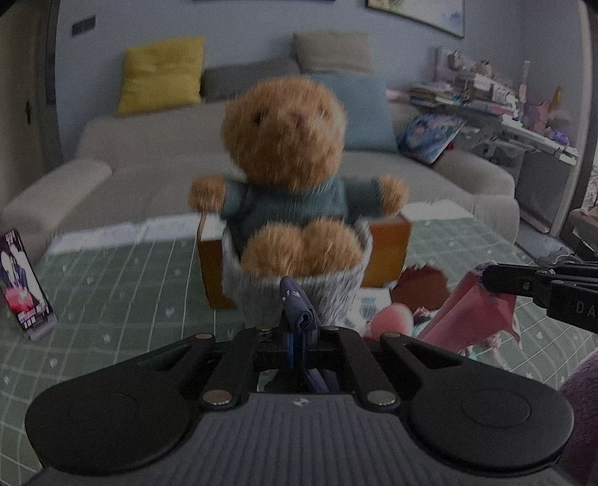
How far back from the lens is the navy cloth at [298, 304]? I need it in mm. 114 millimeters from the camera.
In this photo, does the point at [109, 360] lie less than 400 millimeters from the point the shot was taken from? yep
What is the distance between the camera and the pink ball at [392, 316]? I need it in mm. About 298 millimeters from the camera.
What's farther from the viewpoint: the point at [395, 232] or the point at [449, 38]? The farther one is the point at [449, 38].
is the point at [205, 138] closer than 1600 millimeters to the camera yep
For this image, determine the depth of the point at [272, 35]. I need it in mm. About 1145 millimeters from the camera.
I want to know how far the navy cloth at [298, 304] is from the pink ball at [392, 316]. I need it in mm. 219 millimeters or so.
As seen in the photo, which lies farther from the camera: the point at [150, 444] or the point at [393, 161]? Probably the point at [393, 161].
